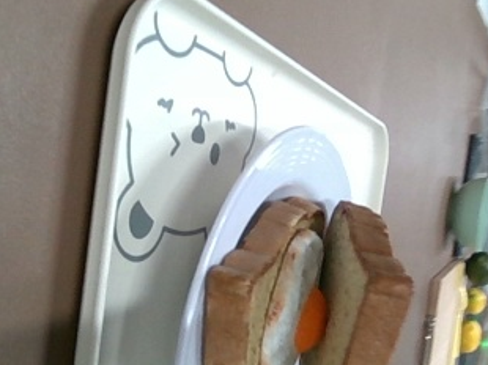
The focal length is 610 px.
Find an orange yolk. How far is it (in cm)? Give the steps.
Pixel: (312, 321)
Edge pixels: (305, 351), (320, 290)
Span in pixels = √((320 - 305)² + (351 - 290)²) = 63 px
Physical span ≈ 3.1 cm
Distance from the camera = focal length × physical span / span in pixels = 610 × 3.1 / 63 = 30.0 cm
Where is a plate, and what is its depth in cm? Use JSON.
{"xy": [303, 164], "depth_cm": 32.1}
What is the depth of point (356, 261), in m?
0.271
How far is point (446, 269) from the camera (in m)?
1.091
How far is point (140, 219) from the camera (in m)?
0.254
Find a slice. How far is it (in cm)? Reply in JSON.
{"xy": [366, 285], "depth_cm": 25.3}
